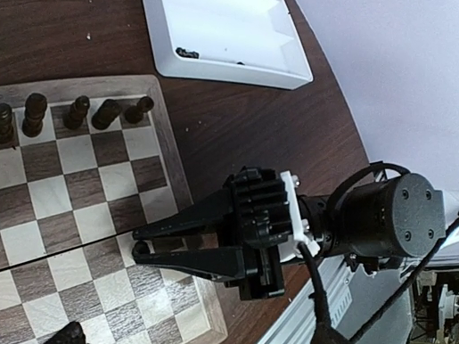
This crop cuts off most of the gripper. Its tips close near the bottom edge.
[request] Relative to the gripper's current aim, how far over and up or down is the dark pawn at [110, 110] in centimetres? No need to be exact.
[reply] left: 7 centimetres; up: 5 centimetres
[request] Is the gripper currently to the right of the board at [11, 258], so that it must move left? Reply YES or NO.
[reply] YES
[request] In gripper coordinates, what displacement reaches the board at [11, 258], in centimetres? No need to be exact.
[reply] left: 14 centimetres; down: 4 centimetres; forward: 9 centimetres
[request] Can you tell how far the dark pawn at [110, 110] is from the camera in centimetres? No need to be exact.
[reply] 22 centimetres
